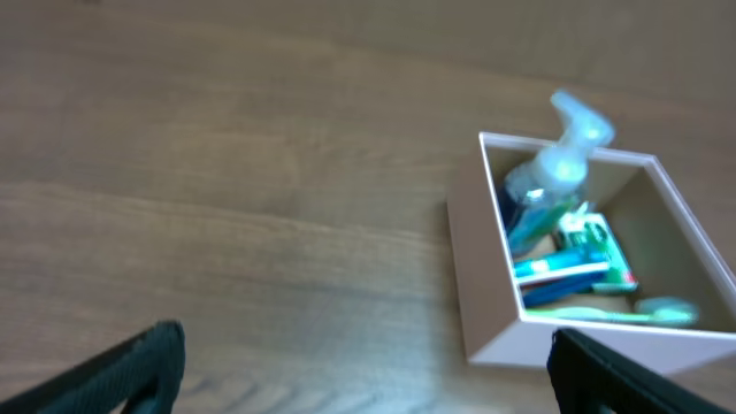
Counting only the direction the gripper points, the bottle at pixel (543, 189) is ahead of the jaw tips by 219 mm.
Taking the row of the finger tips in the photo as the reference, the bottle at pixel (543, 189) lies above it.
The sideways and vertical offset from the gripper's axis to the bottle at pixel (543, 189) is 148 mm right and 52 mm down.
